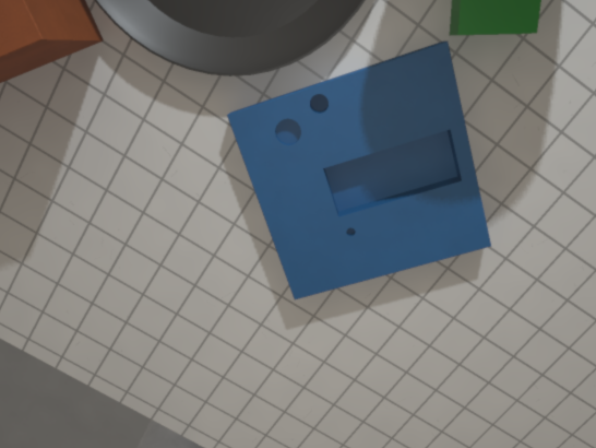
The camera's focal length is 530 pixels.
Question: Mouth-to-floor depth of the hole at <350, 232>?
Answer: About 0.6 cm

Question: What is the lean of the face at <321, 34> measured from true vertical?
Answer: About 56°

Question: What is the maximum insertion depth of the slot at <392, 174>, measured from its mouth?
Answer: About 1.3 cm

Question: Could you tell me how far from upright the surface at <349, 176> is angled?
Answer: About 90°

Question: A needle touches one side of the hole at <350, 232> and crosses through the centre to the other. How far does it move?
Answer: About 0.6 cm

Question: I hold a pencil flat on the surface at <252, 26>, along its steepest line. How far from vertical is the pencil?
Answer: About 90°

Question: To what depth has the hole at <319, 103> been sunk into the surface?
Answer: About 1.4 cm

